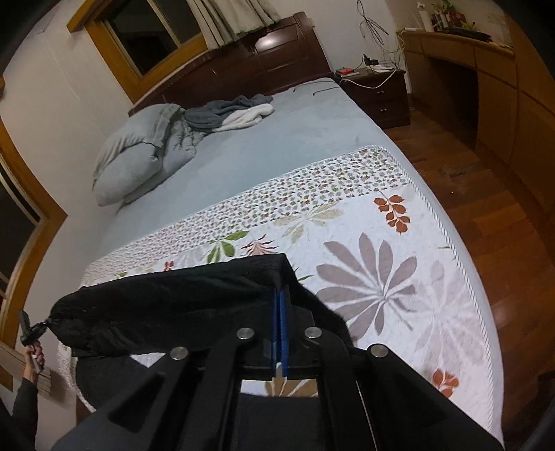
### What's the distance to point (x=373, y=145) from the camera position? Tell me briefly.
That's 47.5 centimeters.

### how far is it point (x=411, y=352) to point (x=277, y=154)
Tell me briefly.
Just about 66.9 centimeters.

### Determine the distance from point (x=373, y=145) to point (x=400, y=264). Tell me briefly.
Close to 34.1 centimeters.

### From where the camera is, is point (x=403, y=86) the more distant one compared to point (x=277, y=154)?
yes

### Nearer to camera: point (x=112, y=123), or point (x=139, y=266)? Tell me briefly.
Pretty sure it's point (x=139, y=266).

### From this vantage point, how far off is point (x=411, y=352)? Tell me briefly.
That's 20.2 centimeters.

### Along the viewing direction, how far away is point (x=400, y=264)? Tell me briefly.
Somewhere near 28.4 centimeters.

### For the log: distance between point (x=403, y=86) and point (x=139, y=266)? Tell me briefly.
197.6 centimeters

